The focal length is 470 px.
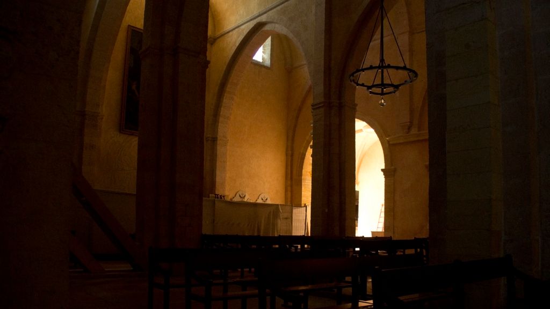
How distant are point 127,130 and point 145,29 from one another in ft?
28.4

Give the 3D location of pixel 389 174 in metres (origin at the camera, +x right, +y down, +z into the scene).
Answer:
(4.23, 0.75, 17.34)

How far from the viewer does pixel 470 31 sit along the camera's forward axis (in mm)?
4445

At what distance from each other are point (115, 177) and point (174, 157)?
923cm

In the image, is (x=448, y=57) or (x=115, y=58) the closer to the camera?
(x=448, y=57)

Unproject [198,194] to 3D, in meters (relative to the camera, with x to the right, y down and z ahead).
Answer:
(-1.41, 0.74, 8.62)

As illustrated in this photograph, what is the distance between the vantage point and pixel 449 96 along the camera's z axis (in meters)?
4.54

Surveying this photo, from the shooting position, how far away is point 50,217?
2.29m

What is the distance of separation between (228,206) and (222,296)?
10.4 meters

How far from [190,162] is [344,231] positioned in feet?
17.7

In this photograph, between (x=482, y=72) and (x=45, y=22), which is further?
(x=482, y=72)

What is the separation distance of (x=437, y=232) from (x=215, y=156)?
1439 cm

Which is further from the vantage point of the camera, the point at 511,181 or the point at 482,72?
the point at 511,181

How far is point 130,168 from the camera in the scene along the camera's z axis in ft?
56.3

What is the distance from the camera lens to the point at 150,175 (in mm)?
8445

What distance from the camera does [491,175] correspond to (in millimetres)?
4238

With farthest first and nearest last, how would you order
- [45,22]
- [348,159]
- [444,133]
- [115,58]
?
[115,58] → [348,159] → [444,133] → [45,22]

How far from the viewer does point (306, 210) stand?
20.9 m

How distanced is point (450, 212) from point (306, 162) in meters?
17.8

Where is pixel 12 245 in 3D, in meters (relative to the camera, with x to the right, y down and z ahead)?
(-1.22, 0.43, 2.17)

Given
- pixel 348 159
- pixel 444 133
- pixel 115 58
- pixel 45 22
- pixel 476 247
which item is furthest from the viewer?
pixel 115 58

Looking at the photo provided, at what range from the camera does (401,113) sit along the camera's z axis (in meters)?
16.9

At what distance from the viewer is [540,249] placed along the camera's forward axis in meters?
4.99
